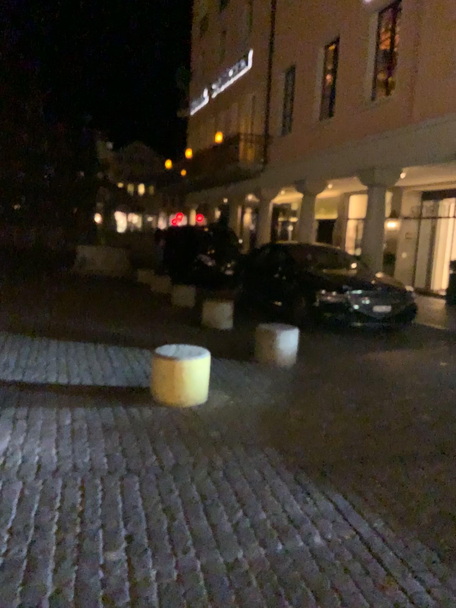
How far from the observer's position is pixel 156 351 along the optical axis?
4.36m

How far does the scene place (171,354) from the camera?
431 centimetres

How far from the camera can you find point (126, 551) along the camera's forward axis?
7.52 feet

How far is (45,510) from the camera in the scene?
8.47 feet

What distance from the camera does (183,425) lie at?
3.88 m

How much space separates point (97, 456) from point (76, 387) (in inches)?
54.5

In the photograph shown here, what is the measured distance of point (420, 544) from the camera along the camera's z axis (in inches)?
98.3

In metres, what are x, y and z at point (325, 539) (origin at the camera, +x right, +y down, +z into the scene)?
(0.48, 1.17, 2.48)

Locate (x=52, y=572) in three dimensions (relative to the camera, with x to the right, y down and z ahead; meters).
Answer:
(-0.72, 1.14, 2.12)

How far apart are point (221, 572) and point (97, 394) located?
2489 mm

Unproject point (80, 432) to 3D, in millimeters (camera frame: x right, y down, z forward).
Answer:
(-1030, 950, 3600)

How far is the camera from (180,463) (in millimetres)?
3230

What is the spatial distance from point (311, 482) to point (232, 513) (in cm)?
64

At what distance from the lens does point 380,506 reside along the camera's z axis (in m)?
2.86

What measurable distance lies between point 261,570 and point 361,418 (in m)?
2.26

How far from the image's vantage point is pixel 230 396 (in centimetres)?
458
